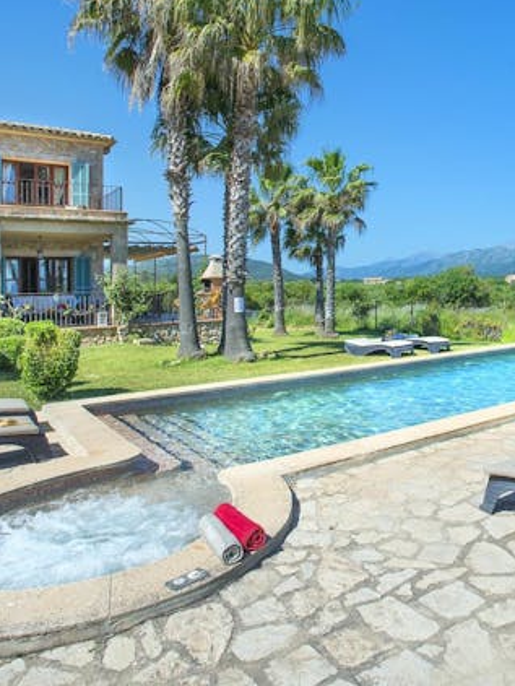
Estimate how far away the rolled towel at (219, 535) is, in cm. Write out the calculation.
Opposite edges: (201, 519), (239, 561)
True size ~ 35.4 cm
Size in the image = sqrt((239 - 201)**2 + (561 - 519)**2) = 57 px
Focal length ~ 530 px
Depth = focal length * true size / size in the image = 530 * 35.4 / 57 = 329.2 cm
